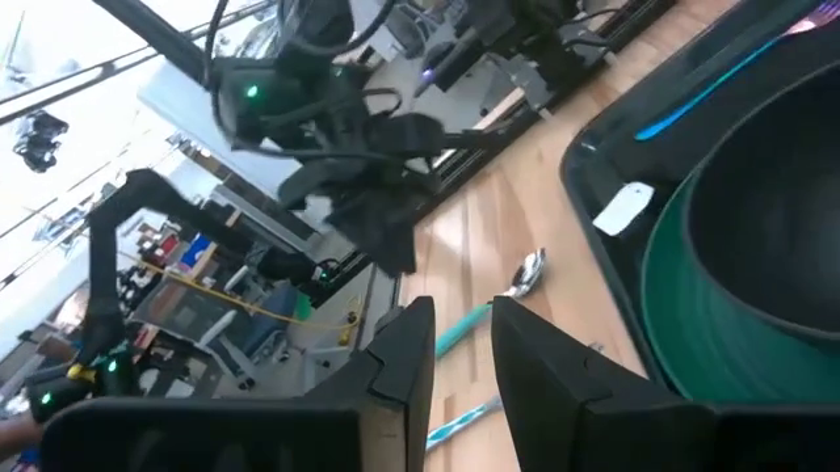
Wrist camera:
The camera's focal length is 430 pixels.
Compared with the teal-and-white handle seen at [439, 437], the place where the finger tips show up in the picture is higher.
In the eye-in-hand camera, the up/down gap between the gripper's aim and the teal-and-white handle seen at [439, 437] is 0.249 m down.
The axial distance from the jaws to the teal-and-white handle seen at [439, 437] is 0.202 m.
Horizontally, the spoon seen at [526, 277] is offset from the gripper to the right.
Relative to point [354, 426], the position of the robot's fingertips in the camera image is higher.
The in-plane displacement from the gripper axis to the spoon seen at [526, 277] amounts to 0.094 m right and 0.129 m down.
